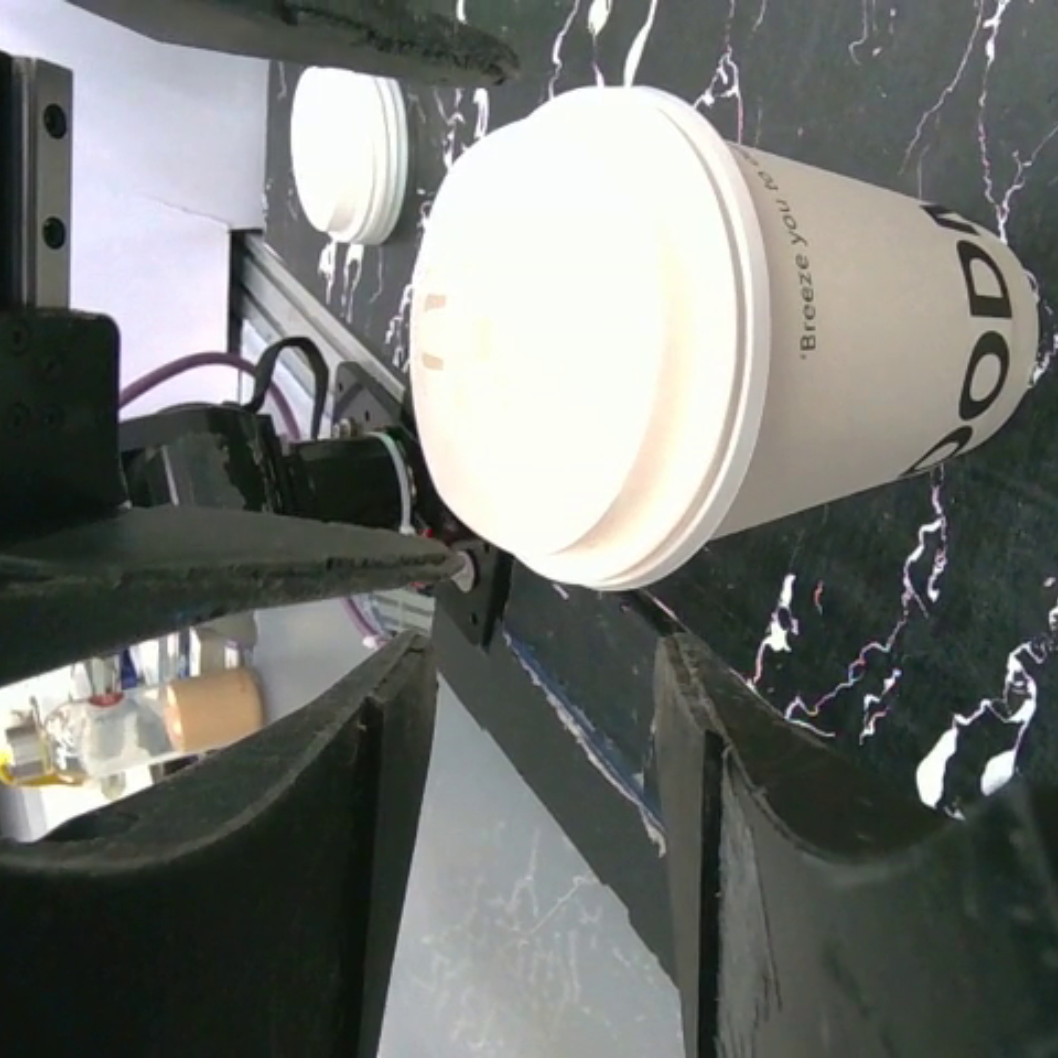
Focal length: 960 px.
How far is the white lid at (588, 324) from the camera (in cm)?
16.6
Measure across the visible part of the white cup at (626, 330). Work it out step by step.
Actual size ≈ 11.7 cm
Edge pixels: (417, 417), (930, 206)
Apparent size = √((930 - 417)² + (417 - 206)²) = 555 px
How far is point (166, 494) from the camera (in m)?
0.409
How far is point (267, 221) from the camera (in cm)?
64.9
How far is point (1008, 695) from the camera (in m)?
0.237
